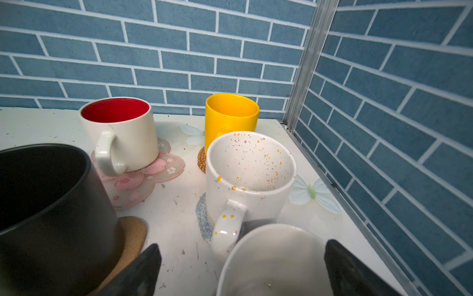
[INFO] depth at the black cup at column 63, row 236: 10.5 centimeters
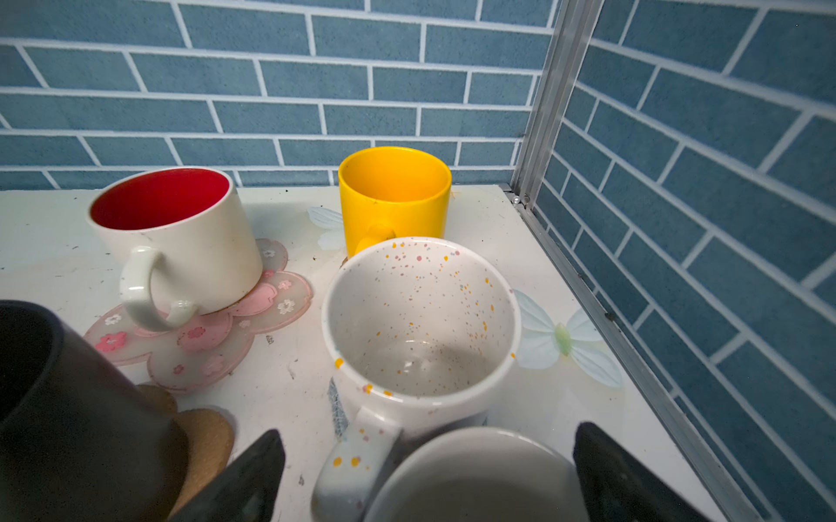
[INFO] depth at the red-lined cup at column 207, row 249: 20.5 centimeters
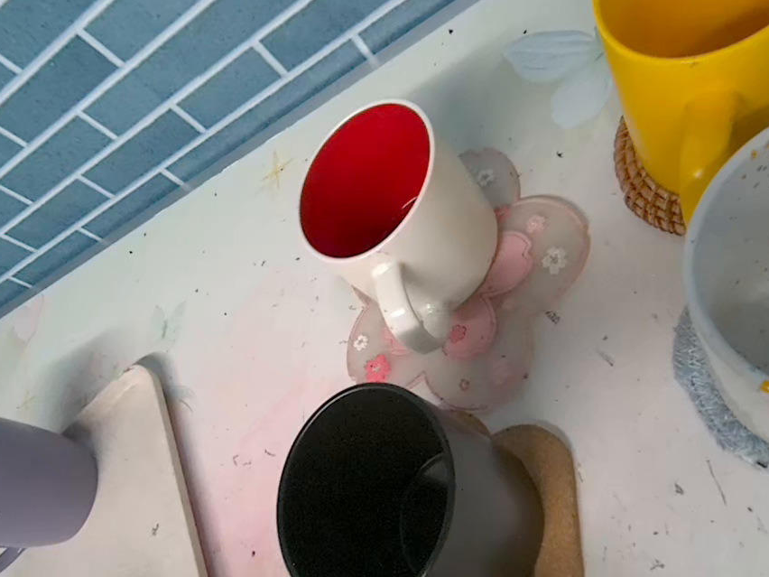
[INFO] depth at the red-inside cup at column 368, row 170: 34.5 centimeters
